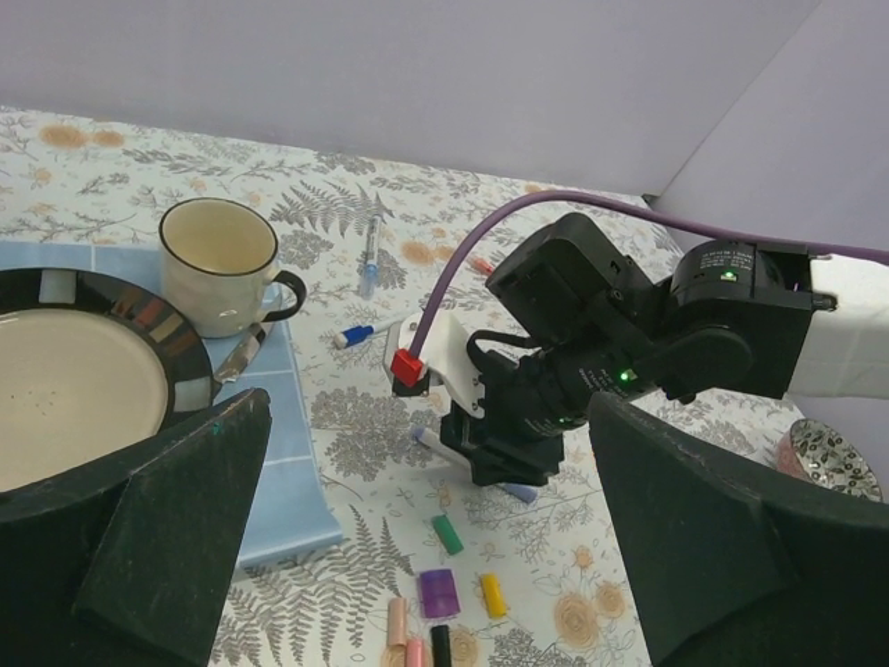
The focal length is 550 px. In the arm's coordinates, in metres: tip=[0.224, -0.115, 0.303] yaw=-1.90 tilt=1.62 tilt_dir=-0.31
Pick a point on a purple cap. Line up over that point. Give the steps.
Purple cap: at (438, 592)
Where the gripper would land: (260, 647)
Offset right in the image ≈ 0.115 m
Offset up in the image ≈ 0.043 m
Image right, in the arm's axes = (cos(yaw), sin(yaw)) = (cos(-1.90), sin(-1.90)) = (-0.323, -0.946)
Image up, in the arm's axes = (-sin(yaw), cos(yaw)) = (0.946, -0.323)
Move = offset right × image right + offset up × image up = 0.115 × (-0.323, -0.946) + 0.043 × (0.946, -0.323) = (0.004, -0.123) m
New position = tip + move = (0.224, -0.115) + (0.004, -0.123) = (0.228, -0.238) m
Length of the move = √(0.004² + (-0.123)²) = 0.123 m
Lined up before the move (within 0.02 m)? 0.123 ≥ 0.02, so no
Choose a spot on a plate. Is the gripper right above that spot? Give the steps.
Plate: at (153, 327)
Where the gripper would land: (260, 647)
Offset right in the image ≈ -0.134 m
Offset up in the image ≈ 0.209 m
Image right, in the arm's axes = (cos(yaw), sin(yaw)) = (cos(-1.90), sin(-1.90)) = (-0.323, -0.946)
Image up, in the arm's axes = (-sin(yaw), cos(yaw)) = (0.946, -0.323)
Move = offset right × image right + offset up × image up = -0.134 × (-0.323, -0.946) + 0.209 × (0.946, -0.323) = (0.241, 0.059) m
New position = tip + move = (0.224, -0.115) + (0.241, 0.059) = (0.465, -0.056) m
Length of the move = √(0.241² + 0.059²) = 0.248 m
Lined up (within 0.02 m)? 0.248 ≥ 0.02, so no
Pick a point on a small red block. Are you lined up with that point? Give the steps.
Small red block: at (406, 366)
Where the gripper would land: (260, 647)
Offset right in the image ≈ 0.039 m
Offset up in the image ≈ 0.132 m
Image right, in the arm's axes = (cos(yaw), sin(yaw)) = (cos(-1.90), sin(-1.90)) = (-0.323, -0.946)
Image up, in the arm's axes = (-sin(yaw), cos(yaw)) = (0.946, -0.323)
Move = offset right × image right + offset up × image up = 0.039 × (-0.323, -0.946) + 0.132 × (0.946, -0.323) = (0.112, -0.080) m
New position = tip + move = (0.224, -0.115) + (0.112, -0.080) = (0.336, -0.195) m
Length of the move = √(0.112² + (-0.080)²) = 0.138 m
Lined up (within 0.02 m)? 0.138 ≥ 0.02, so no
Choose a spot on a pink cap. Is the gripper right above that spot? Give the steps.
Pink cap: at (396, 619)
Where the gripper would land: (260, 647)
Offset right in the image ≈ 0.087 m
Offset up in the image ≈ 0.023 m
Image right, in the arm's axes = (cos(yaw), sin(yaw)) = (cos(-1.90), sin(-1.90)) = (-0.323, -0.946)
Image up, in the arm's axes = (-sin(yaw), cos(yaw)) = (0.946, -0.323)
Move = offset right × image right + offset up × image up = 0.087 × (-0.323, -0.946) + 0.023 × (0.946, -0.323) = (-0.006, -0.090) m
New position = tip + move = (0.224, -0.115) + (-0.006, -0.090) = (0.218, -0.205) m
Length of the move = √((-0.006)² + (-0.090)²) = 0.090 m
Lined up (within 0.02 m)? 0.090 ≥ 0.02, so no
